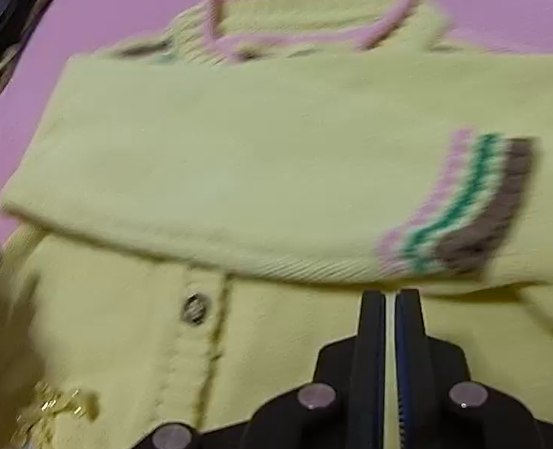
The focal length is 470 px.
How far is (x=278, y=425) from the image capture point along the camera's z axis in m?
0.071

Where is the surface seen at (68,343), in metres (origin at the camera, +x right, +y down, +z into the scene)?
(-0.102, 0.057, 0.205)

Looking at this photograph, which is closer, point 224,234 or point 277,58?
point 224,234

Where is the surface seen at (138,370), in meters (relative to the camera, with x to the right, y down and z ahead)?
(-0.061, 0.061, 0.186)

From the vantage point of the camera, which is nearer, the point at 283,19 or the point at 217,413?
the point at 217,413

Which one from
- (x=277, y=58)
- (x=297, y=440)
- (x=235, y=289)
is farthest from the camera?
(x=277, y=58)

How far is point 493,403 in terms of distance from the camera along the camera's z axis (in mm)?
68

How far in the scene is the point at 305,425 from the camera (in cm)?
7.2

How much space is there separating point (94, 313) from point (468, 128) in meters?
0.186

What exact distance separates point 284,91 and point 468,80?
0.285 feet

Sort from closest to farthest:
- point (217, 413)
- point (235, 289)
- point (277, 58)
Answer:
1. point (217, 413)
2. point (235, 289)
3. point (277, 58)

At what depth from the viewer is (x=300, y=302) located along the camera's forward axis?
176mm

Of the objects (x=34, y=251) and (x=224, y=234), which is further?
(x=34, y=251)

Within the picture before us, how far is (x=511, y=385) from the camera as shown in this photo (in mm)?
130

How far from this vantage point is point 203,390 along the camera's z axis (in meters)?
0.174

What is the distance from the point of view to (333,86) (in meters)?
0.211

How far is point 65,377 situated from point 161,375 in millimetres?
56

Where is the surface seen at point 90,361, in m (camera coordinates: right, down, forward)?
(-0.087, 0.062, 0.196)

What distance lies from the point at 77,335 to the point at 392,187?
0.522 feet

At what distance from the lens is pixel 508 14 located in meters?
0.203

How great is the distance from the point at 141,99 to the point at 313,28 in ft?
0.346

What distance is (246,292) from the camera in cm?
18.6

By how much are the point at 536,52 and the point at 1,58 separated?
1.495 feet
